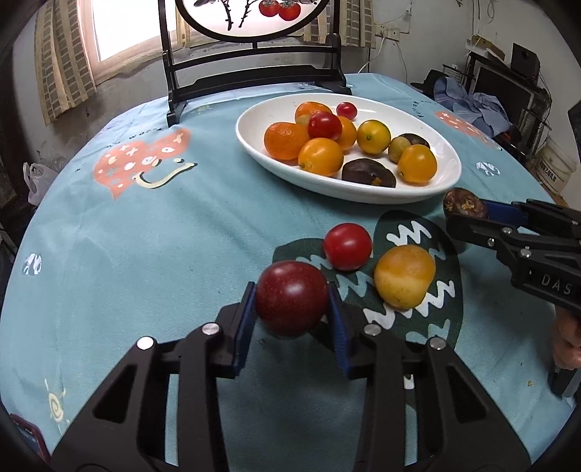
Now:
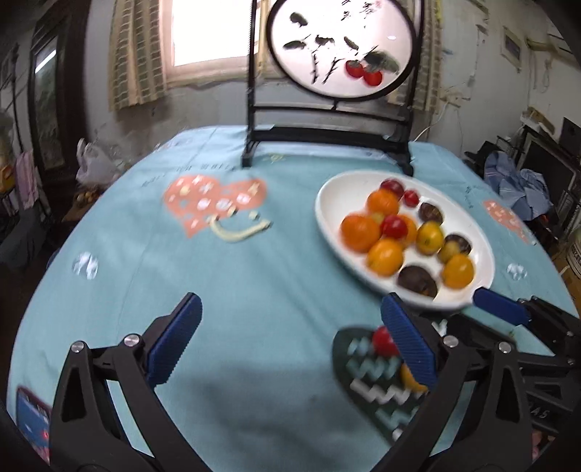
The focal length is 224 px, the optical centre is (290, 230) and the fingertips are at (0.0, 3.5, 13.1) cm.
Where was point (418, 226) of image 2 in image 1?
[357, 126]
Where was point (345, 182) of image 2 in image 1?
[272, 106]
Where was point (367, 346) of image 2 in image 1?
[321, 260]
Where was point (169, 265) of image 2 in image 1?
[98, 231]
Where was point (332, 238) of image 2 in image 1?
[260, 156]
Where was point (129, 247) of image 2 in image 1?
[66, 231]
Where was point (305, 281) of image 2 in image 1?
[234, 203]
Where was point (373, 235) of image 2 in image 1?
[300, 137]
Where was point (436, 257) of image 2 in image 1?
[387, 157]
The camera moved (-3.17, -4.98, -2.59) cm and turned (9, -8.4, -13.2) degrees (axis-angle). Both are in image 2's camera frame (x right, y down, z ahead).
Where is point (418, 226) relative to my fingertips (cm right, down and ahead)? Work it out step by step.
Same point in image 1: (357, 126)
Lens distortion: too large to triangulate
Depth by eye ≈ 28.8 cm
Right of the camera ≈ 18.7 cm
Down from the camera ≈ -0.6 cm
Offset = (right, down, depth) - fingertips = (18.7, -0.6, 28.8) - (0.0, 3.5, 13.1) = (18.7, -4.1, 15.7) cm
Would closing now pinch that exact spot? no
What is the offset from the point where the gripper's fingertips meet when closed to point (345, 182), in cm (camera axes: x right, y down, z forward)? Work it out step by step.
Same point in image 1: (272, 106)
Lens distortion: too large to triangulate
Depth by eye ≈ 31.7 cm
Right of the camera ≈ 8.1 cm
Down from the camera ≈ -7.0 cm
Offset = (right, down, depth) - fingertips = (8.1, -7.0, 31.7) - (0.0, 3.5, 13.1) = (8.1, -10.5, 18.6) cm
Would closing now pinch that exact spot? no
